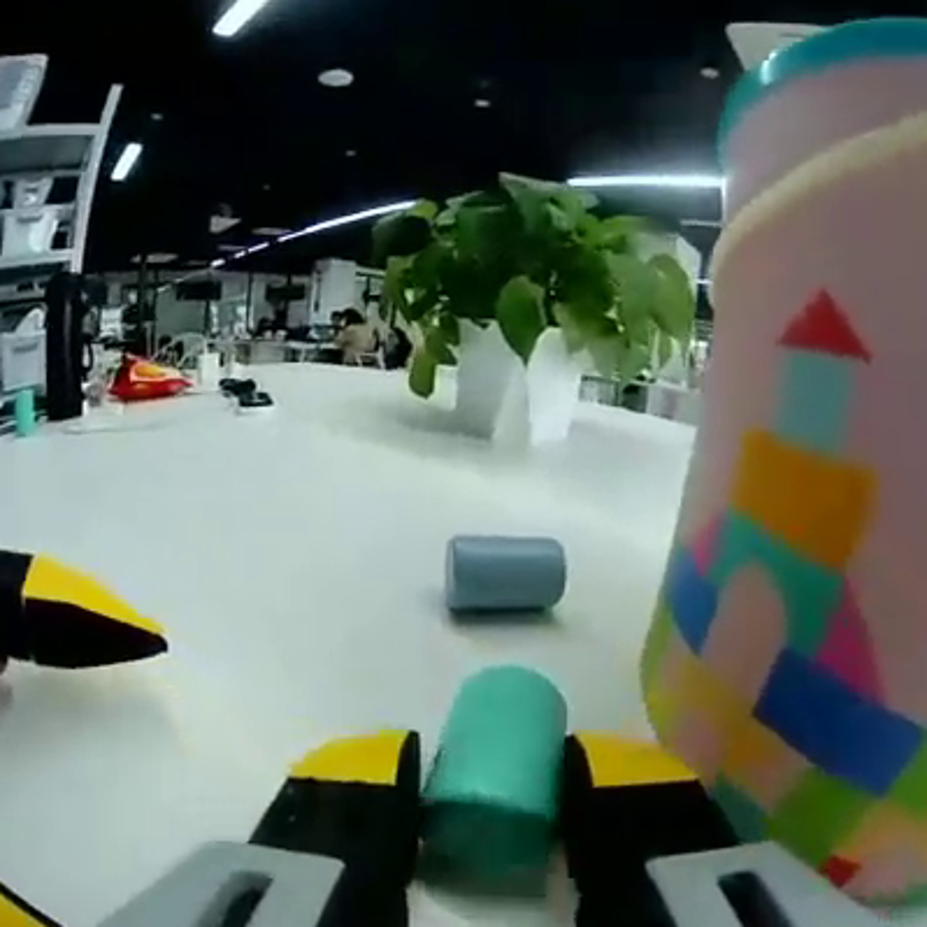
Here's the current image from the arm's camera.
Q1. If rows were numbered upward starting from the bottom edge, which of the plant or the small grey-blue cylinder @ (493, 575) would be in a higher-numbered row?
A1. The plant

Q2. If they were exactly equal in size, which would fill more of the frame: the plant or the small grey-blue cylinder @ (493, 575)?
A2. The small grey-blue cylinder

